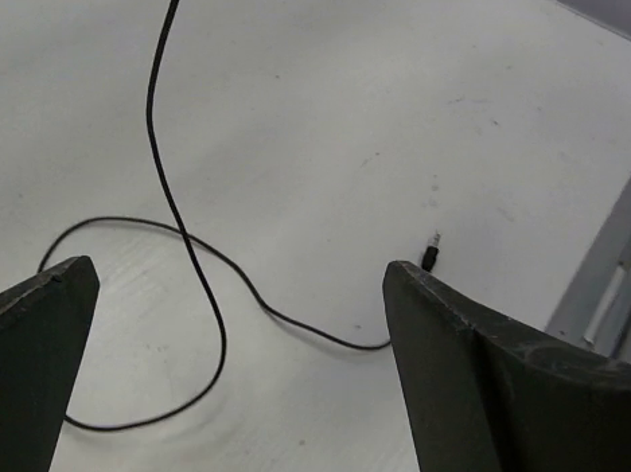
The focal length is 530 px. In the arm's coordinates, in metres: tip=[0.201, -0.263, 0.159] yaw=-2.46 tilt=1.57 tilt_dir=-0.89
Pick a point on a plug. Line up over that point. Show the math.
Plug: pixel (429, 248)
Where the gripper would land: (204, 427)
Gap right in the image ≈ 0.135 m
Gap up in the image ≈ 0.114 m
Image right, in the arm's axes = (cos(yaw), sin(yaw)) = (cos(-2.46), sin(-2.46)) = (-0.777, -0.630)
Image up, in the arm's axes = (-sin(yaw), cos(yaw)) = (0.630, -0.777)
Move = gap right × image right + gap up × image up = 0.135 × (-0.777, -0.630) + 0.114 × (0.630, -0.777) = (-0.033, -0.174) m
Goal = tip + move = (0.201, -0.263) + (-0.033, -0.174) = (0.168, -0.437) m
Length of the move = √((-0.033)² + (-0.174)²) = 0.177 m
Lined up before moving (within 0.02 m)? 0.177 ≥ 0.02, so no
